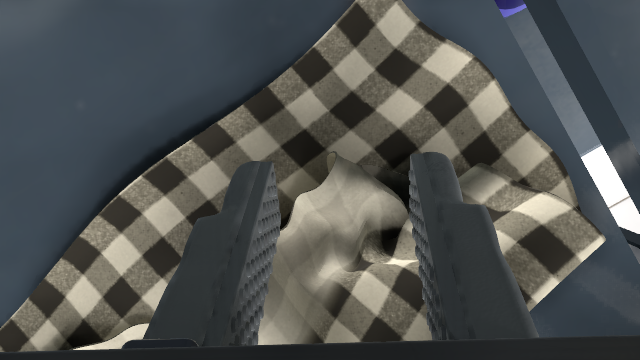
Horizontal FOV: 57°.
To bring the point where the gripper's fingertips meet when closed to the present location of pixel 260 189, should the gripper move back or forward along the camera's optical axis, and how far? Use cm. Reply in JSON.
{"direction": "back", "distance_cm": 1.8}

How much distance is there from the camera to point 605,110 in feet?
0.793

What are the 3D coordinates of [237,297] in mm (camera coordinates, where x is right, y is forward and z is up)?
(-15, 110, -22)

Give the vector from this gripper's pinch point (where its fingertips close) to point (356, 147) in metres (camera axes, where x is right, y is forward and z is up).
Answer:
(0.005, 0.023, 0.013)

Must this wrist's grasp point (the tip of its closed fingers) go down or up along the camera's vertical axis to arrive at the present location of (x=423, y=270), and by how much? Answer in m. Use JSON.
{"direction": "down", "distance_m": 0.018}

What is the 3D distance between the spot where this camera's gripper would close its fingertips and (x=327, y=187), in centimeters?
0.6

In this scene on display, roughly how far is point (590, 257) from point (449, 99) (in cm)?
6.9

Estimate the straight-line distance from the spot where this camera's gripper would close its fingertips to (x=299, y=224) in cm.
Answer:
2.5

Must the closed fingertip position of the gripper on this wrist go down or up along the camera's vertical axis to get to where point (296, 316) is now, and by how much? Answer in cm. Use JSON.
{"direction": "down", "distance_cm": 3.9}

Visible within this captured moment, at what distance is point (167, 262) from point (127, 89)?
5.7 centimetres

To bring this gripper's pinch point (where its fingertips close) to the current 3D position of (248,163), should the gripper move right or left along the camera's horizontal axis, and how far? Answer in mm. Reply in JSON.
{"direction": "left", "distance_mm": 26}

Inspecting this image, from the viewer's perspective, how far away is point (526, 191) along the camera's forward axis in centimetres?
16.9

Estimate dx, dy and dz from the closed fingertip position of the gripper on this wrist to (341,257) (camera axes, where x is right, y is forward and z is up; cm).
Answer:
(0.0, 1.4, -2.1)

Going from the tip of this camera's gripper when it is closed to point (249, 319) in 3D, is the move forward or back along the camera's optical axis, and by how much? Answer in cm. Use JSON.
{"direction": "back", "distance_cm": 4.4}

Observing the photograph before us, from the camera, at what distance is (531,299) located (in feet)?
0.588

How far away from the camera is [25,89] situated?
7.41 inches

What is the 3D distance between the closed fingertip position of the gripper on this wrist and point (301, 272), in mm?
38

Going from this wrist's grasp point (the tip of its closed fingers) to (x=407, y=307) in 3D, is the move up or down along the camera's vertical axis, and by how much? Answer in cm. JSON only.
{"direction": "down", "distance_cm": 3.9}

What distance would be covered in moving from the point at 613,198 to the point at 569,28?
4.283 feet

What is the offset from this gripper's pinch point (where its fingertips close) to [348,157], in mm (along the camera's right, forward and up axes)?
(3, 23, 10)
